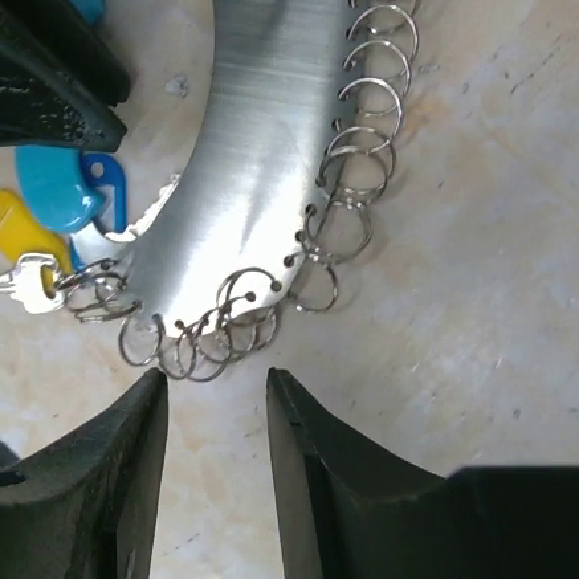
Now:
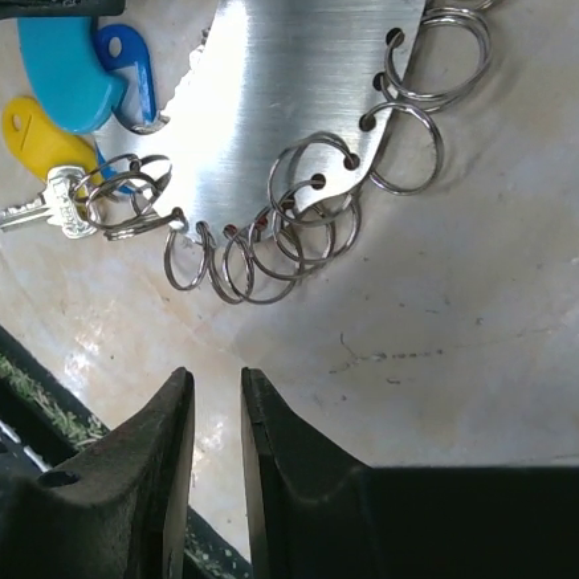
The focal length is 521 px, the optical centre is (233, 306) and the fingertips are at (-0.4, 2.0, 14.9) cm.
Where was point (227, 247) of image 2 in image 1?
[178, 336]
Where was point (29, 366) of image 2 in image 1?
out of view
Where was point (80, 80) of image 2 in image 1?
[66, 190]
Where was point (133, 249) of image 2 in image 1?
[89, 327]
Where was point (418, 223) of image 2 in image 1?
[317, 332]
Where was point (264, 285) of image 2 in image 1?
[200, 366]
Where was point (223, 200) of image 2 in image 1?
[176, 301]
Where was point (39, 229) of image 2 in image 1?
out of view
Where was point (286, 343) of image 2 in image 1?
[213, 412]
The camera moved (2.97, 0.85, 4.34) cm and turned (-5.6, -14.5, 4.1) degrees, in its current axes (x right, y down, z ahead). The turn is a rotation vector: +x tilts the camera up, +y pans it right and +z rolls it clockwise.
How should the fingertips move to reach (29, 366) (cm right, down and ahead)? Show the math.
Same point in image 1: out of view, so can't triangulate
Estimated depth ≈ 23.7 cm
Right of the camera = (x − centre x) × depth / focal length = (29 − 233) × 23.7 / 521 = -9.3 cm
Down from the camera = (y − centre y) × depth / focal length = (366 − 306) × 23.7 / 521 = 2.7 cm
Offset = (right, down, depth) − fingertips = (-9.3, 2.7, 23.7) − (-0.4, 2.0, 14.9) = (-8.9, 0.7, 8.8) cm
Would closing now pinch that exact spot? no
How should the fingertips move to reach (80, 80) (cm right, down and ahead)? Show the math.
Same point in image 1: (66, 190)
Lens distortion: small
Corrected for the turn = (66, 190) rotated by (5.6, 14.5, -4.1) degrees = (191, 150)
Shift in x = 191 − 80 = 111 px
Pixels from centre = 191 − 233 = -42 px
Depth = (focal length × move right − pixels from centre × move ahead) / shift = (521 × 2.97 − (-42) × 4.34) / 111 = (1547.37 − (-182.28)) / 111 = 1729.65 / 111 = 15.6 cm
Right of the camera = (x − centre x) × depth / focal length = (80 − 233) × 15.6 / 521 = -4.6 cm
Down from the camera = (y − centre y) × depth / focal length = (80 − 306) × 15.6 / 521 = -6.8 cm
Offset = (right, down, depth) − fingertips = (-4.6, -6.8, 15.6) − (-0.4, 2.0, 14.9) = (-4.2, -8.8, 0.7) cm
Would closing now pinch that exact spot? no
